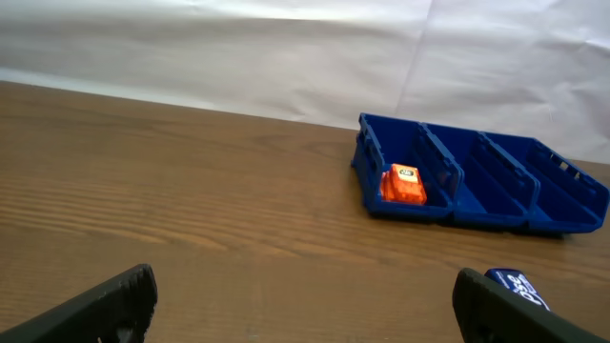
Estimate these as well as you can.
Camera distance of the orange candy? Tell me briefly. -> Roughly 38.9 cm from the viewpoint.
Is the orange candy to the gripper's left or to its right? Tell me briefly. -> My answer: right.
